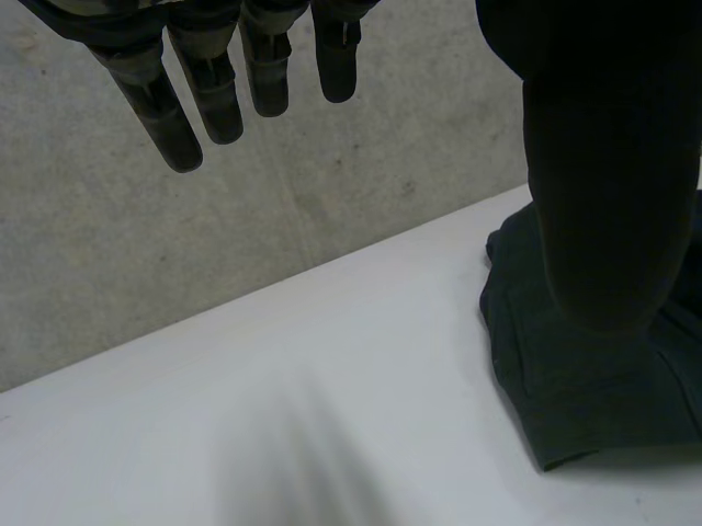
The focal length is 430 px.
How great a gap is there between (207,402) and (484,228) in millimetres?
479

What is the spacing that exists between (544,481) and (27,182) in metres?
0.660

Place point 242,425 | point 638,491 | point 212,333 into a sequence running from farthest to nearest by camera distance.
point 212,333 > point 242,425 > point 638,491

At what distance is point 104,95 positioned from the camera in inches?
22.26

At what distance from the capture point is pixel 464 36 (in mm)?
741

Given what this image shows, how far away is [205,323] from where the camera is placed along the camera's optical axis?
0.628m

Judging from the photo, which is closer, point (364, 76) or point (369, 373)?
point (369, 373)

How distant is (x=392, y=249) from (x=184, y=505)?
0.487 m

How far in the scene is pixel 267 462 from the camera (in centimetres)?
33.1

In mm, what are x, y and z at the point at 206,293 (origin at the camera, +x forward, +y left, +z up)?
(677, 229, -42)

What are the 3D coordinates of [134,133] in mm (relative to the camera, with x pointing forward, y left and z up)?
(588, 299, 184)

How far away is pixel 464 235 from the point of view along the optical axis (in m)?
0.677

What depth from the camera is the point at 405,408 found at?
13.34 inches

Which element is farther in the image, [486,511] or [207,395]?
[207,395]

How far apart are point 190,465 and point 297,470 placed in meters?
0.101

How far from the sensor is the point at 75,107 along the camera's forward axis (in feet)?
1.826

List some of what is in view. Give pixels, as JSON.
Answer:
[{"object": "shorts", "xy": [570, 396]}]

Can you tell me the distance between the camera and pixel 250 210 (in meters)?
0.673
